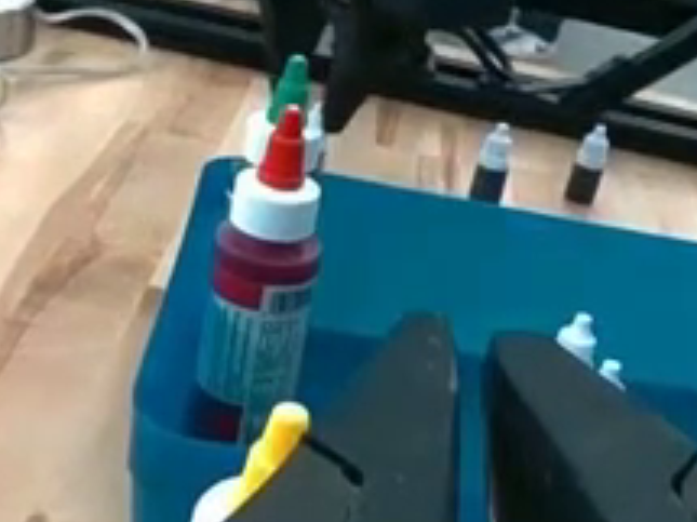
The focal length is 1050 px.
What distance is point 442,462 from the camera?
7.5cm

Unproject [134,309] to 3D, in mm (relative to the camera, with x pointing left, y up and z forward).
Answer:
(92, -20, 460)

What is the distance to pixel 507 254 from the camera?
1.454 ft

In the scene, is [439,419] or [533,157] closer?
[439,419]

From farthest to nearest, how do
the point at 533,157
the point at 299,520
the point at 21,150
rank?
the point at 533,157
the point at 21,150
the point at 299,520

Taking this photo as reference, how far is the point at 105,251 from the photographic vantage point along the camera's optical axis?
0.493 metres

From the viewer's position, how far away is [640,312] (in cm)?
45.9

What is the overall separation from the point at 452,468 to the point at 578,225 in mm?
372

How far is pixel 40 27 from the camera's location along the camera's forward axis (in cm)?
73.4

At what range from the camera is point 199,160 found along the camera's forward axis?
0.596 m

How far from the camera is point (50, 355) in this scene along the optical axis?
420 mm

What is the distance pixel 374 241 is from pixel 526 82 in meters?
0.375

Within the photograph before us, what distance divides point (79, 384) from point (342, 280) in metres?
0.114

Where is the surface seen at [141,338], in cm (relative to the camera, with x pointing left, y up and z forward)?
(8.6, -3.2, 44.4)

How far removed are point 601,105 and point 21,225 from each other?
0.447 meters

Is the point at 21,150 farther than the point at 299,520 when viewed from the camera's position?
Yes

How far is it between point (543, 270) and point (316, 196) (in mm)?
147

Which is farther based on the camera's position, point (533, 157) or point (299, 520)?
point (533, 157)

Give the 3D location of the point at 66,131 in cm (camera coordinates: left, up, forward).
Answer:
(15.8, 7.4, 59.2)

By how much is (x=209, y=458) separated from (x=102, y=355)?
160 mm

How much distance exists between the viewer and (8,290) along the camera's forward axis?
1.484 feet

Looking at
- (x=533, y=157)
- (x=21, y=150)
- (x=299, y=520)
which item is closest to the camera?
(x=299, y=520)

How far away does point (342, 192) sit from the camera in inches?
16.67
